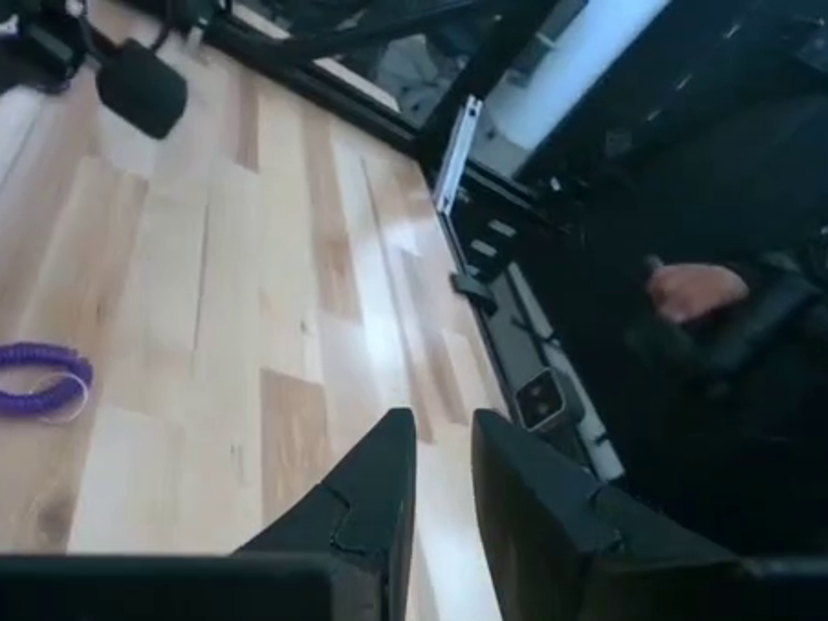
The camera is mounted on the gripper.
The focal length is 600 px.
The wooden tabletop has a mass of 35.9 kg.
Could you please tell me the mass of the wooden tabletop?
It is 35.9 kg.
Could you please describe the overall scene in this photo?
The photo looks over a light wooden surface made of mixed-tone planks, with two dark gripper fingers at the bottom edge. A purple coiled item with a thin ring lies at the left, and a dark object hangs into view at the upper left. Along the right side are a dark frame with a metallic strip, some small devices, and a very dark area where part of a person's hand can be seen.
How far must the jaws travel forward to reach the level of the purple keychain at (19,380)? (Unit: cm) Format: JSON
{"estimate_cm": 16.2}
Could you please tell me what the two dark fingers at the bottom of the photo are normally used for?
They are normally used for grasping and holding objects.
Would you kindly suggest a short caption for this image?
A robot gripper's tilted view over a wooden work surface, with a dark area to the right.
